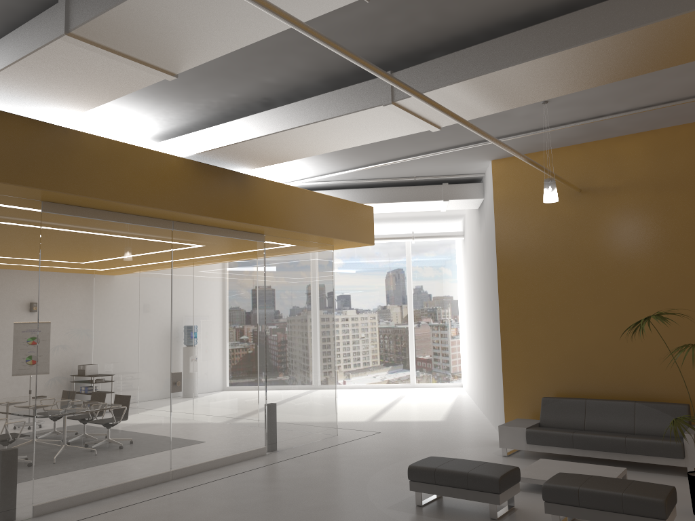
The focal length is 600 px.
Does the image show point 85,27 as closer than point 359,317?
Yes

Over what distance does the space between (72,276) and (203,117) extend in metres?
2.48

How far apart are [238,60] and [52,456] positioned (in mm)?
4543

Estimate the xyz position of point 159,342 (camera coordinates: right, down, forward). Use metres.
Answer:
(-2.36, 1.03, 7.54)

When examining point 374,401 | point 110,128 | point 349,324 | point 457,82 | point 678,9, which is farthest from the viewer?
point 349,324

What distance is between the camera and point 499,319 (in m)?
9.60

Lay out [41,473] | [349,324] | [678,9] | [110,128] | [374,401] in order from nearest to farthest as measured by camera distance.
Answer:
[678,9], [41,473], [110,128], [374,401], [349,324]

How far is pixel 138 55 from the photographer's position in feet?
16.1

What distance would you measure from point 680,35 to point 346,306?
546 inches

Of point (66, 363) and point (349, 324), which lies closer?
point (66, 363)

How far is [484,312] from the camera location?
11.6 meters

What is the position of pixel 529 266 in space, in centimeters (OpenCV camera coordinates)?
(283, 9, 938)

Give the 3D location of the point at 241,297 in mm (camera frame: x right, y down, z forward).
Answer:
(-1542, 537, 8740)

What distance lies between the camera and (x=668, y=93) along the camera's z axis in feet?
23.3

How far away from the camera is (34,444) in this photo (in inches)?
245

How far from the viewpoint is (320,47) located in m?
5.72

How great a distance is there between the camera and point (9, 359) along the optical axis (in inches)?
239

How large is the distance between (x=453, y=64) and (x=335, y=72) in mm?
1377

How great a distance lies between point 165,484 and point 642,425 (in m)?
6.11

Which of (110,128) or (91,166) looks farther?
(110,128)

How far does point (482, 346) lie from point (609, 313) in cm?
377

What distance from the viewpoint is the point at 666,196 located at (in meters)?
8.31

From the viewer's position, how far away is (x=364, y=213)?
10.6 meters
